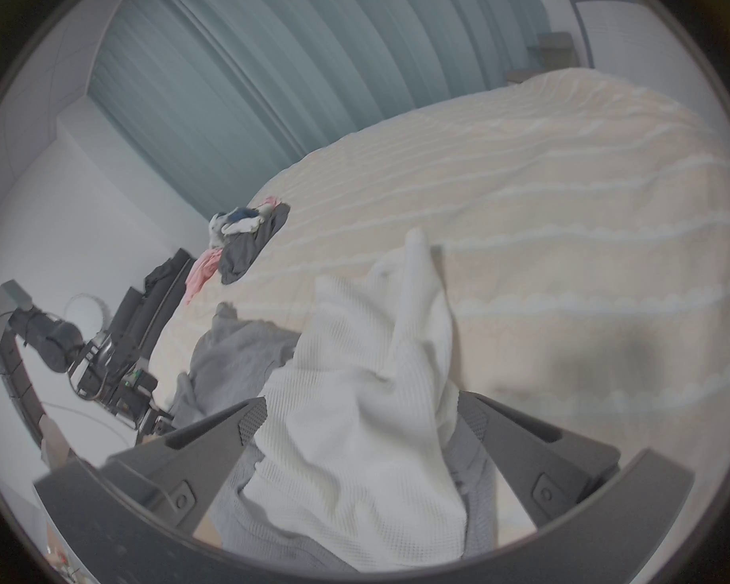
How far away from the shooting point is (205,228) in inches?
77.41

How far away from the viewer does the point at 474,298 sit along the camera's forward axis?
171 millimetres

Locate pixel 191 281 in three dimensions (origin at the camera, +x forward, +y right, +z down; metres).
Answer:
(0.664, -0.687, -0.046)

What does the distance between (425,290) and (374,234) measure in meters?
0.158

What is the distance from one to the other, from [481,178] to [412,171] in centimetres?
15.3

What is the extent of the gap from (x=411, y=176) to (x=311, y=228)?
231mm

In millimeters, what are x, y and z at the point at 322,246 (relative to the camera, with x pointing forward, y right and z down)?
(356, -75, -81)

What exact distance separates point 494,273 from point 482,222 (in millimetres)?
74

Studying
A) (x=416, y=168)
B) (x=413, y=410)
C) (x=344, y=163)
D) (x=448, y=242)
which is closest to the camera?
(x=413, y=410)

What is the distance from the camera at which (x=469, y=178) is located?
276mm

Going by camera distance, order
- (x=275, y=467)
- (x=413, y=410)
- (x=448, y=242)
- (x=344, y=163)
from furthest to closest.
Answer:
1. (x=344, y=163)
2. (x=448, y=242)
3. (x=275, y=467)
4. (x=413, y=410)

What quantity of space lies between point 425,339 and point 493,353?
56 millimetres

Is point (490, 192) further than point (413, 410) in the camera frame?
Yes

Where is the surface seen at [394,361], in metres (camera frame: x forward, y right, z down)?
(0.150, 0.022, 0.052)

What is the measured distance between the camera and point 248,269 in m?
0.486

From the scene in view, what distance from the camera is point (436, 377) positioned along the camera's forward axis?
13.4 centimetres

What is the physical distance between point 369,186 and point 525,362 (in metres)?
0.418

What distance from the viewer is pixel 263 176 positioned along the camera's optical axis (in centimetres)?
147.9

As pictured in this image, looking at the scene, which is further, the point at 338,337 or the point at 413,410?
the point at 338,337

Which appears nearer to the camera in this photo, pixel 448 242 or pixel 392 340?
pixel 392 340

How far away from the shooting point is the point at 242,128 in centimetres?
113.6

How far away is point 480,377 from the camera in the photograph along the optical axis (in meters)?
0.137

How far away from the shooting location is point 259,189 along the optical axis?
158.9 centimetres
